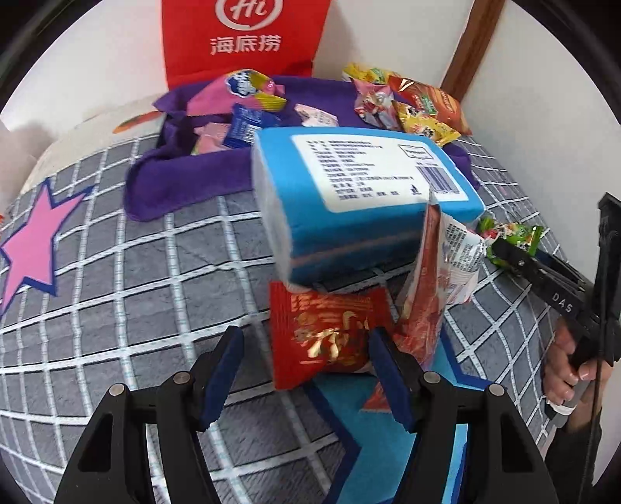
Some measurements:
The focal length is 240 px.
Could you estimate how far the surface at (189, 384) is from the camera? A rough figure will do.
Roughly 0.07 m from the viewpoint.
What's the spatial distance between the surface at (177, 202) and the surface at (174, 121)? A rough figure will do.
~0.08 m
Distance of the surface at (174, 121) from the lens? A rough figure will do.
Depth: 0.16 m.
What is the distance between the camera and the surface at (287, 110)? A rough figure will do.
The depth is 0.25 m.
